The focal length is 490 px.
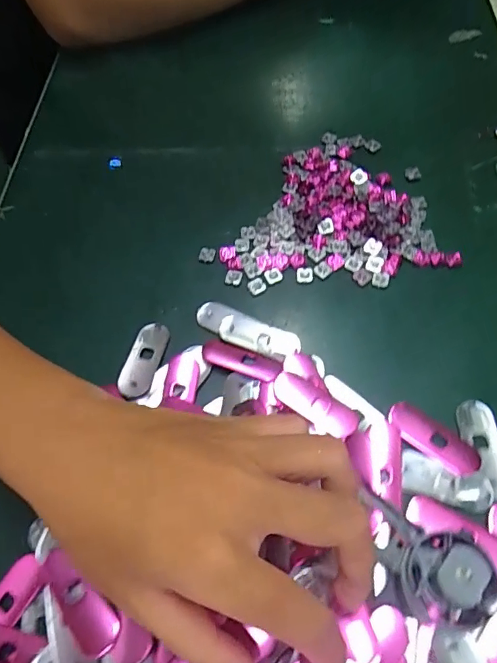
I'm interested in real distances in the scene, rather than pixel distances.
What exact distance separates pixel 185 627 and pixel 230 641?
0.063ft

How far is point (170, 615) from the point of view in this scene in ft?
0.594

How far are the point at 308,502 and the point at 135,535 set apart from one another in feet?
0.205

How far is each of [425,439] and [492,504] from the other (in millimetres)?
42

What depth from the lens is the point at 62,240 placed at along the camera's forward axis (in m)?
0.462

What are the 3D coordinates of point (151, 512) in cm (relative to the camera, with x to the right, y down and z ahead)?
(-3.4, 6.4, 17.2)

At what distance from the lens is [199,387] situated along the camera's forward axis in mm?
279

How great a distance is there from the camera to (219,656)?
0.598ft

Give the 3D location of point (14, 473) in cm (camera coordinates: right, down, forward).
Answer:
(-9.0, 5.5, 18.9)

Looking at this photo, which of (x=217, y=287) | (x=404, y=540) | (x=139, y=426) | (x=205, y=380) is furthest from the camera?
(x=217, y=287)

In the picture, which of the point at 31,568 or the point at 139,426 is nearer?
the point at 139,426

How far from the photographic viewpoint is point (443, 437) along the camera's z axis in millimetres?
258

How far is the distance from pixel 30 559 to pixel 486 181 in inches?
14.51

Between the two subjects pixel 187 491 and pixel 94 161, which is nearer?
pixel 187 491

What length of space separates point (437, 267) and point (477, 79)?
0.207 metres

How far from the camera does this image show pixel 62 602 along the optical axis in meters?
0.224

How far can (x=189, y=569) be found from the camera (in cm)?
15.9

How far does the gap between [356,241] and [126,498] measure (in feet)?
0.729

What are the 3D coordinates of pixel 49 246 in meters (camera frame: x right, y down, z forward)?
(-0.189, -0.080, 0.467)

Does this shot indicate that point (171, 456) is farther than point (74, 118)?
No

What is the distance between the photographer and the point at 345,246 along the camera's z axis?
0.322m

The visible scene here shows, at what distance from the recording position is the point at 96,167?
0.389m

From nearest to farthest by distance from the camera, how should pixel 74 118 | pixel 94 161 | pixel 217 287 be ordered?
pixel 217 287, pixel 94 161, pixel 74 118
